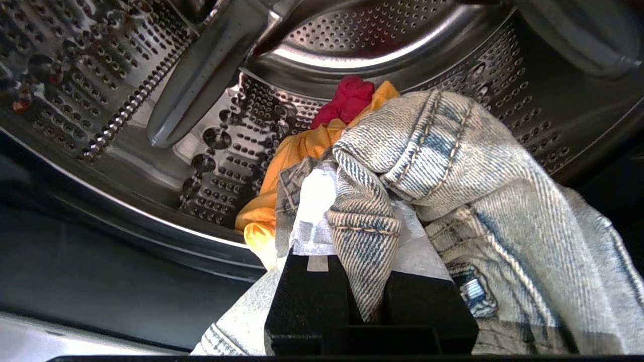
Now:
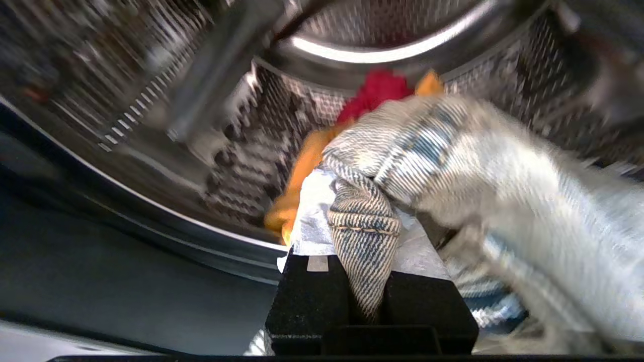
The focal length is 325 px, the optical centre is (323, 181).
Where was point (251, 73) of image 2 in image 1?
[235, 80]
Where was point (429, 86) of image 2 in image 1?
[384, 95]
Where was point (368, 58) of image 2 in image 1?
[343, 66]
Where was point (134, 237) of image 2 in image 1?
[104, 235]
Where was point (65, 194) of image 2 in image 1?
[40, 196]
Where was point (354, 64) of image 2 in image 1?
[331, 72]
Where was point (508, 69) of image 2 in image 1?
[477, 73]
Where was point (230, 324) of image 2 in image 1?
[192, 314]
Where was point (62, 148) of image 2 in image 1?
[37, 154]
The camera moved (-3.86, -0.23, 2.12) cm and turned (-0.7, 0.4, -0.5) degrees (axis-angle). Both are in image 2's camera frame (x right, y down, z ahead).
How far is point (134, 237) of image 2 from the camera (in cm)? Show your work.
Same point in image 1: (104, 235)
Lens distortion: small
Corrected for the turn = (104, 235) rotated by (0.7, -0.4, 0.5) degrees = (101, 229)
Parallax in x = 101 - 134 = -33 px
Pixels from centre = 101 - 323 = -222 px
Depth = (focal length * move right - pixels from centre * move ahead) / parallax = (325 * (-3.86) - (-222) * 2.12) / (-33) = (-1254.5 - (-470.64)) / (-33) = -783.86 / (-33) = 23.8 cm
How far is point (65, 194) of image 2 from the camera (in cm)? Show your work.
Same point in image 1: (40, 196)
Lens distortion: small
Corrected for the turn = (40, 196) rotated by (0.7, -0.4, 0.5) degrees = (36, 190)
Parallax in x = 36 - 65 = -29 px
Pixels from centre = 36 - 323 = -287 px
Depth = (focal length * move right - pixels from centre * move ahead) / parallax = (325 * (-3.86) - (-287) * 2.12) / (-29) = (-1254.5 - (-608.44)) / (-29) = -646.06 / (-29) = 22.3 cm
